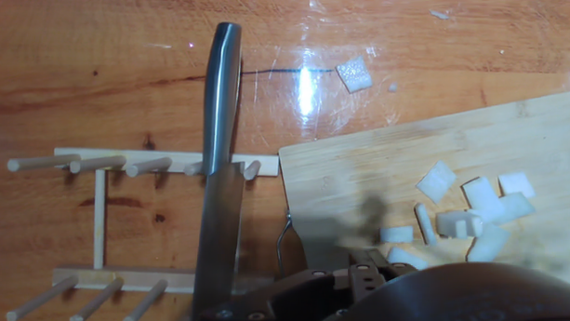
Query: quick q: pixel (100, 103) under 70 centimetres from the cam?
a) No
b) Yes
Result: b
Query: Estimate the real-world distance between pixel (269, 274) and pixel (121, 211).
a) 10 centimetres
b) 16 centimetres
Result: b
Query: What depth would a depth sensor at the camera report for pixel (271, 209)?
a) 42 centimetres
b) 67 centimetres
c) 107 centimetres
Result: a
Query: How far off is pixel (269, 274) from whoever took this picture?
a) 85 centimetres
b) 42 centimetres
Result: b
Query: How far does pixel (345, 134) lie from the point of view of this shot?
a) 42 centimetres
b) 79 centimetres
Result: a
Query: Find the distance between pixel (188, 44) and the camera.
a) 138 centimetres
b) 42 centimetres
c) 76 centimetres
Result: b
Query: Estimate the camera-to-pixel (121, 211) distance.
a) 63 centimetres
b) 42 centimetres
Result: b
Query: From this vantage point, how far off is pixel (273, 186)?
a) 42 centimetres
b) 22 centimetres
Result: a
